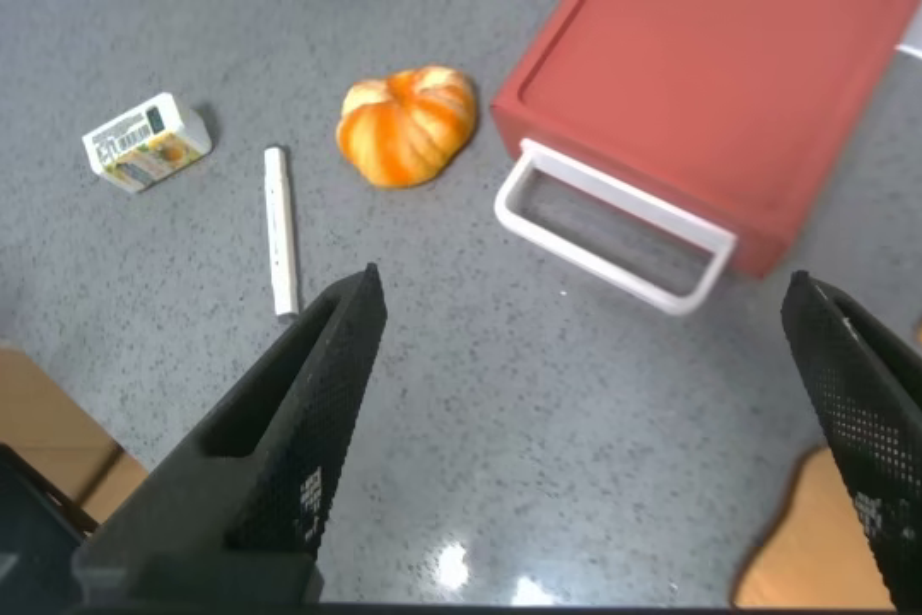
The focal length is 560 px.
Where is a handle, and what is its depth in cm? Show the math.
Location: (542, 159)
Edges: (590, 271), (631, 187)
Apparent span = √((631 − 590)² + (271 − 187)²) = 93 px
True span ≈ 5.7 cm
Depth = focal length × true span / apparent span = 560 × 5.7 / 93 = 34.3 cm
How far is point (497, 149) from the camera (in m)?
0.426
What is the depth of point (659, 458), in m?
0.350
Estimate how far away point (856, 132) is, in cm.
38.3
